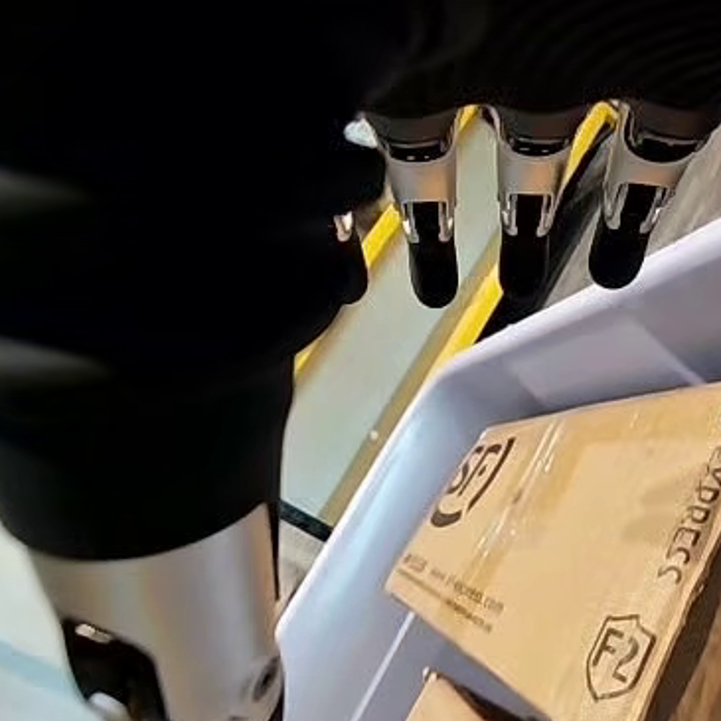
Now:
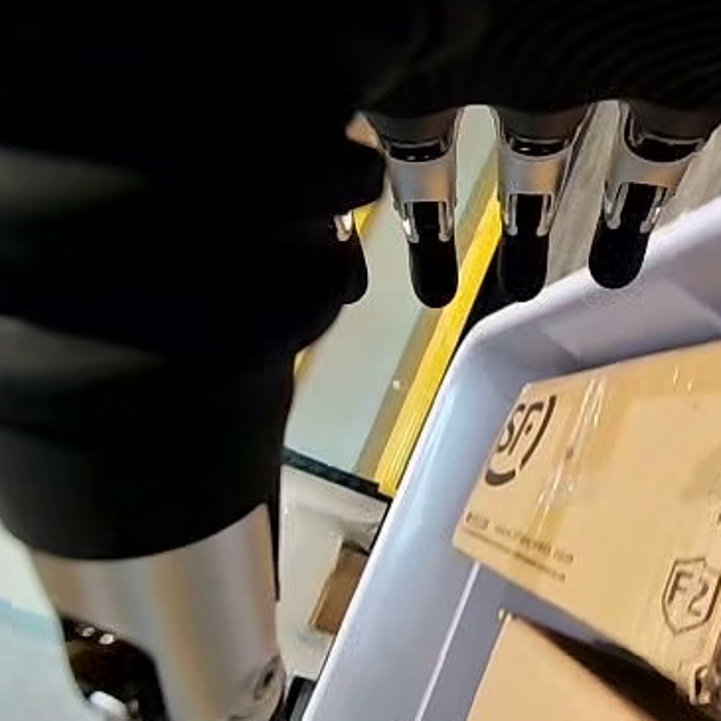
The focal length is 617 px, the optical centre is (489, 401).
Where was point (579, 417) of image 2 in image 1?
[533, 460]
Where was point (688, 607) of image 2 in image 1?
[614, 671]
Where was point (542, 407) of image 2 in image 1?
[498, 450]
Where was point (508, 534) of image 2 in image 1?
[443, 578]
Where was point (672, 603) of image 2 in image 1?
[597, 665]
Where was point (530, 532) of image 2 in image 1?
[465, 577]
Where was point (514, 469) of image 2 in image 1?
[461, 510]
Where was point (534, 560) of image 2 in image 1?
[464, 607]
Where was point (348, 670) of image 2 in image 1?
hidden
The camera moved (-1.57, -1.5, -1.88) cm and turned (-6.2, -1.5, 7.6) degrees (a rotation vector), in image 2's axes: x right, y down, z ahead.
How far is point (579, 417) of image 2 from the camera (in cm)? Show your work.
Match in image 1: (533, 460)
Lens distortion: small
Corrected for the turn = (533, 460) rotated by (6.2, 1.5, -7.6) degrees = (552, 386)
Parallax in y = 386 − 417 = -31 px
Pixels from centre = 386 − 401 = -15 px
Depth = (focal length × move down − pixels from centre × move ahead) / parallax = (617 × (-1.5) − (-15) × (-1.88)) / (-31) = (-925.5 − 28.2) / (-31) = -953.7 / (-31) = 30.8 cm
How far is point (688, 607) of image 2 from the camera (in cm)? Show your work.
Match in image 1: (614, 671)
Lens distortion: small
Corrected for the turn = (614, 671) rotated by (6.2, 1.5, -7.6) degrees = (655, 577)
Parallax in x = 655 − 688 = -33 px
Pixels from centre = 655 − 489 = 166 px
Depth = (focal length × move right − pixels from centre × move ahead) / parallax = (617 × (-1.57) − 166 × (-1.88)) / (-33) = (-968.69 − (-312.08)) / (-33) = -656.61 / (-33) = 19.9 cm
